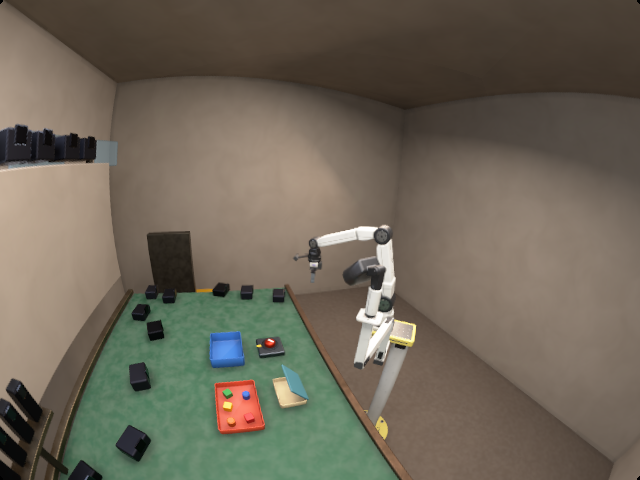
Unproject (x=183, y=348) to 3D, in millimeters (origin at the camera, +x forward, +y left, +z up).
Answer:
(997, 696, -553)

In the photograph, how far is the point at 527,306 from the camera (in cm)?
160.9

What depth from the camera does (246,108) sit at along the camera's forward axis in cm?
241.4

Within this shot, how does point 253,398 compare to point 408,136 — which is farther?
point 408,136

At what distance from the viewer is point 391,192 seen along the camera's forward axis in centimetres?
345.1

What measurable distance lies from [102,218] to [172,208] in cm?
121.7

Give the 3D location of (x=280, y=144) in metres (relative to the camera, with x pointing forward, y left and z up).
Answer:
(2.692, 0.474, 1.146)

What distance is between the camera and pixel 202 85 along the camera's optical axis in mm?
2132

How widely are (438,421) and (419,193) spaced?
2727 millimetres

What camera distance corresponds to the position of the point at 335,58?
178.6cm

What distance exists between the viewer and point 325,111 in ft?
9.026

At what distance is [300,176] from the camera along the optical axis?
2.900m

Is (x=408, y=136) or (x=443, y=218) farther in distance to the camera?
(x=408, y=136)

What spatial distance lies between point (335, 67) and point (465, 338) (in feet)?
10.897

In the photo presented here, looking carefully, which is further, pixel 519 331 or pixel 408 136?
pixel 408 136

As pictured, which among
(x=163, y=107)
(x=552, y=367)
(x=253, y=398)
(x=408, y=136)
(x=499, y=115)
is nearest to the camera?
(x=253, y=398)

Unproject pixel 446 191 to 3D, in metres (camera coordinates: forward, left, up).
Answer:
(2.606, -1.546, 0.593)

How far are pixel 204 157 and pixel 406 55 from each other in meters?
2.331

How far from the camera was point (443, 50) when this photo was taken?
1.276 meters

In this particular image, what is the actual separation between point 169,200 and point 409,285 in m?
3.398

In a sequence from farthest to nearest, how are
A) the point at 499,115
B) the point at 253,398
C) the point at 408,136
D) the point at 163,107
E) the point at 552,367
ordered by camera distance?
the point at 408,136 > the point at 163,107 > the point at 499,115 > the point at 552,367 > the point at 253,398

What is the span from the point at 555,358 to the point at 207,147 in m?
4.206

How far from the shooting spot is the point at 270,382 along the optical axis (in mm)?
901
